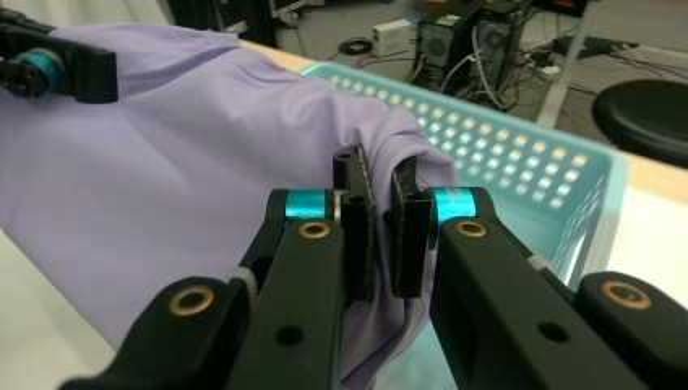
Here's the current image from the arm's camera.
[INFO] the point at (x=365, y=355) distance to camera: 11.0 cm
[INFO] range the basket seen at (x=520, y=153) to the cloth seen at (x=171, y=163): 27.2 cm
[INFO] depth diff the point at (x=610, y=259) - the cloth seen at (x=171, y=163): 13.0 cm
[INFO] the point at (x=361, y=93) distance from lens: 36.9 cm
[INFO] the basket seen at (x=520, y=153) observed depth: 30.3 cm
[INFO] distance camera to the point at (x=91, y=220): 16.4 cm
[INFO] real distance the point at (x=421, y=34) to the point at (x=610, y=259): 144.4 cm
[INFO] camera proximity the point at (x=442, y=327) vs the point at (x=421, y=34): the point at (x=442, y=327)
